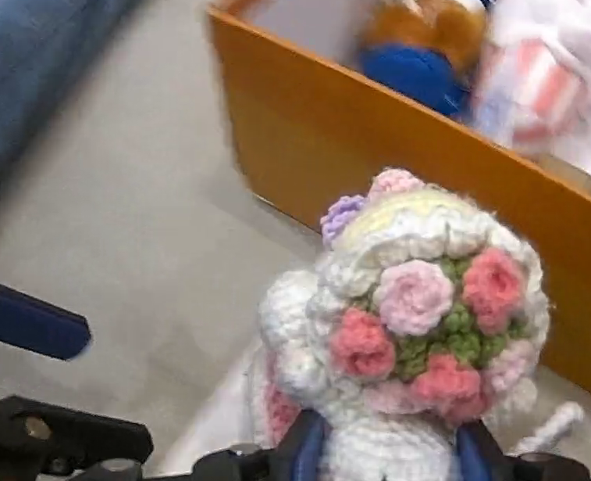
Input: Next, the distance between the spot @ <403, 357> and pixel <233, 26>. Roughly is fine.
Output: A straight line from the spot @ <403, 357> to pixel <233, 26> would be 5 inches long.
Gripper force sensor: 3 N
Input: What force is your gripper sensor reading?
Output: My gripper force sensor reads 3 N.
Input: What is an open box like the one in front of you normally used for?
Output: It is normally used for storing or carrying things.
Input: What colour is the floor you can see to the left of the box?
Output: The floor is grey.
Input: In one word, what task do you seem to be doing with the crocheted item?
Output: Grasping
Input: Which of pixel <233, 26> and the spot @ <403, 357> is the camera farther from?
Output: Between pixel <233, 26> and the spot @ <403, 357>, the one lying at greater depth is pixel <233, 26>.
Input: how far away is pixel <51, 400> from the camera in this shot
Roughly is fine.
Output: In this image, the depth of pixel <51, 400> is roughly 11 inches.
